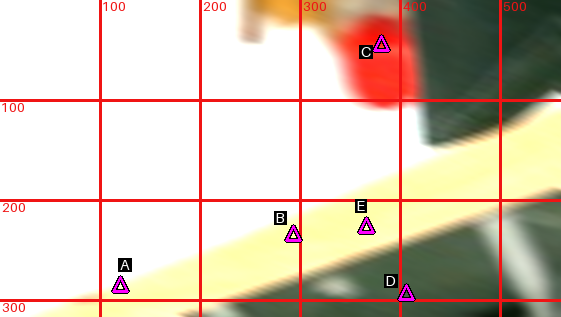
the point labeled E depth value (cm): 44
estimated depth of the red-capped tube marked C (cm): 14
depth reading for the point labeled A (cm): 49
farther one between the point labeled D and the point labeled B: point labeled D
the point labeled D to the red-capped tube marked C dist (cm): 158
